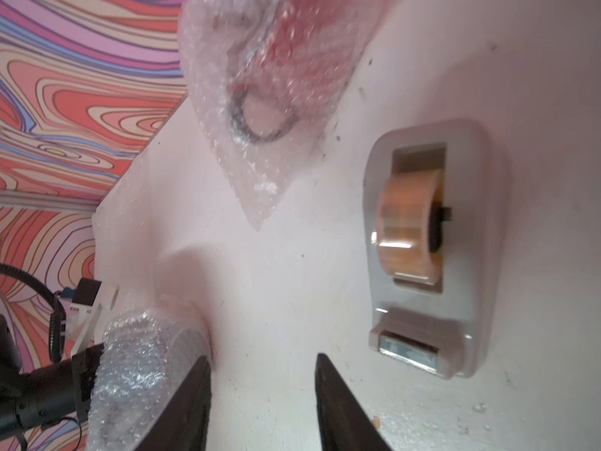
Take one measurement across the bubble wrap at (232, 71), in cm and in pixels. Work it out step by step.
Physical span ≈ 13.5 cm
Edge pixels: (179, 46), (329, 118)
Apparent span = √((329 - 179)² + (118 - 46)²) = 166 px
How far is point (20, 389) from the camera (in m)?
0.276
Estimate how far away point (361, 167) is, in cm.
19.6
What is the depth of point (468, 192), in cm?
11.2
